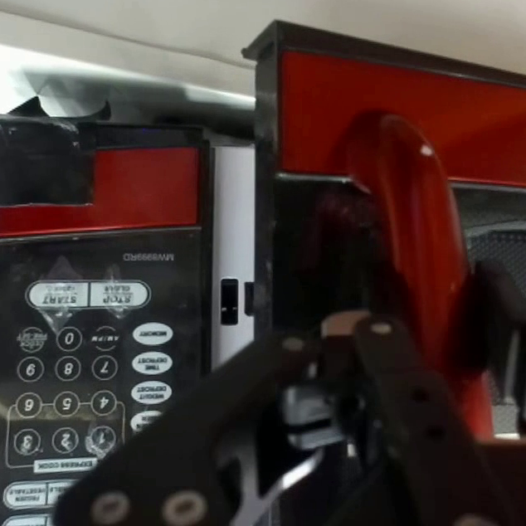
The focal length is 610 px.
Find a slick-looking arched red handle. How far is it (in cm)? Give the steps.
Position in the image: (392, 162)
Edges: (373, 112), (490, 409)
Size in the image = sqrt((490 - 373)**2 + (409 - 112)**2) = 319 px
Actual size ~ 9.5 cm
Depth = focal length * actual size / size in the image = 610 * 9.5 / 319 = 18.2 cm
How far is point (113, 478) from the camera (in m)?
0.09
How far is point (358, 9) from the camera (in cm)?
38.6
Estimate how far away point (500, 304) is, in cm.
14.6
